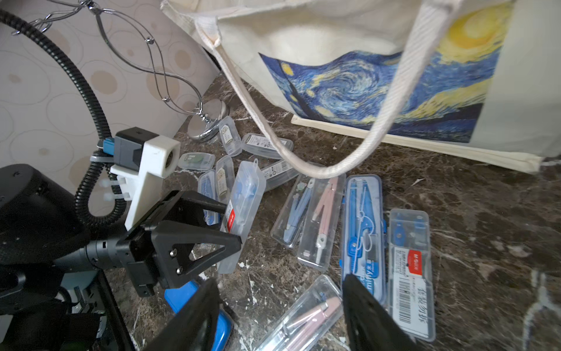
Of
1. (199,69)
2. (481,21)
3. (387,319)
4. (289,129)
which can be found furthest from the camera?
(199,69)

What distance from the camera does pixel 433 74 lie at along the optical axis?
0.173m

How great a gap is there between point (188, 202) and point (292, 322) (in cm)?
19.6

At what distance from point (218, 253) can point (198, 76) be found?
0.738 meters

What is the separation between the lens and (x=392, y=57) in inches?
6.84

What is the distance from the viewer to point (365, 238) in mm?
255

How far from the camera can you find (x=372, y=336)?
6.6 cm

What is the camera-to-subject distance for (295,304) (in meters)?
0.262

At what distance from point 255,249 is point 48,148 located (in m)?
0.606

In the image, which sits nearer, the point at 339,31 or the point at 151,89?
the point at 339,31

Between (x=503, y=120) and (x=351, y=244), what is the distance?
0.190 metres

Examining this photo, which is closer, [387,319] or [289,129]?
[387,319]

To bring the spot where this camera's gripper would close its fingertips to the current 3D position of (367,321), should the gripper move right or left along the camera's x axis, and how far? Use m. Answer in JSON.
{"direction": "right", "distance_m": 0.030}

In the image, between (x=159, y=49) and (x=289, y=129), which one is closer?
(x=289, y=129)

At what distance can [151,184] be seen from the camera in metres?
0.195

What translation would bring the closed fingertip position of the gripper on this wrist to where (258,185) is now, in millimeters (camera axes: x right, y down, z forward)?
(-21, -41, 92)

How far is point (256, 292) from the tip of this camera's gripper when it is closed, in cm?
24.1

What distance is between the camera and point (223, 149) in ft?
1.691

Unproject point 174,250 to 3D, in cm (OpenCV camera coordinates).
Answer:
(-10.1, 6.9, 18.9)

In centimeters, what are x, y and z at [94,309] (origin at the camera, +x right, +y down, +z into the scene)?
(-41.2, 27.9, 43.4)

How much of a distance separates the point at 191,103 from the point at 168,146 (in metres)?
0.654

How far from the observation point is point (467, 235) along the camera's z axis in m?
0.223

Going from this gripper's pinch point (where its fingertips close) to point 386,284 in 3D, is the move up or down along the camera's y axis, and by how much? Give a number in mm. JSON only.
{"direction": "down", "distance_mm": 68}

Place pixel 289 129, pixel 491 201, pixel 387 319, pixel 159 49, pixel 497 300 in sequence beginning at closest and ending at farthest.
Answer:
pixel 387 319, pixel 497 300, pixel 491 201, pixel 289 129, pixel 159 49

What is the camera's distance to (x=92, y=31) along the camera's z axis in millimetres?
515

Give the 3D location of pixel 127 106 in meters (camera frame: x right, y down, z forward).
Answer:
(-0.471, -0.196, 0.607)

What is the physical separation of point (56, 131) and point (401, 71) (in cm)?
76.0
